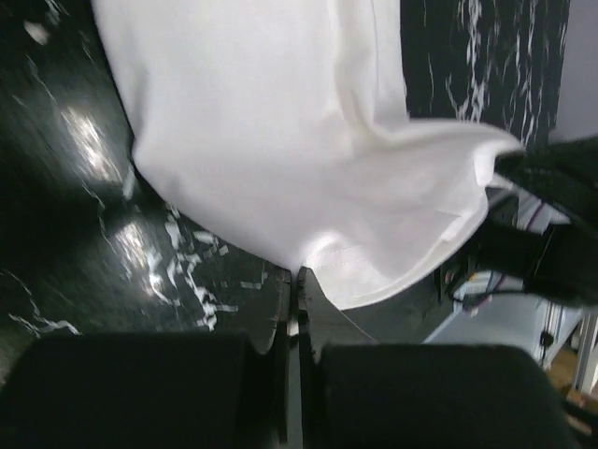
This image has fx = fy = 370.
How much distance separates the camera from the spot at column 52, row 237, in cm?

17.3

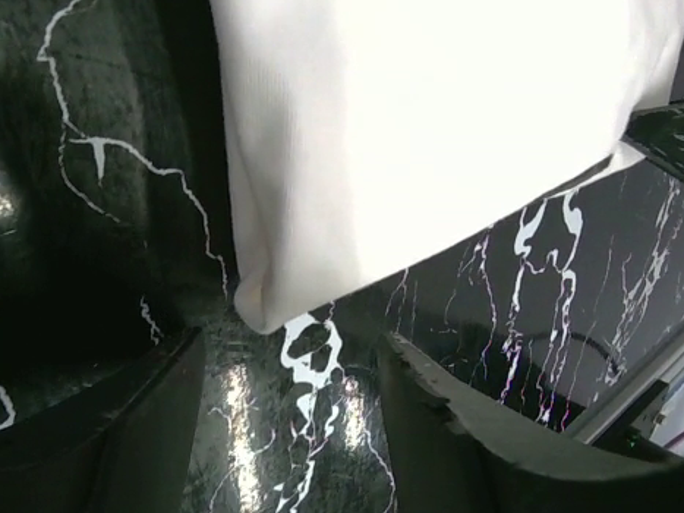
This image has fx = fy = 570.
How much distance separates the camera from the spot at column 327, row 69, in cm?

12.0

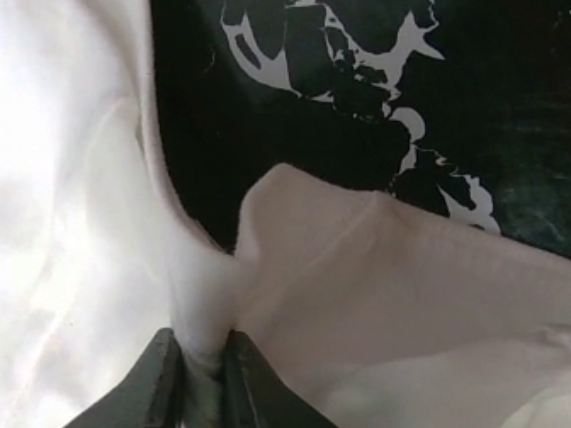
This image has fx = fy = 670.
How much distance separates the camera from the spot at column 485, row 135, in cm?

17.8

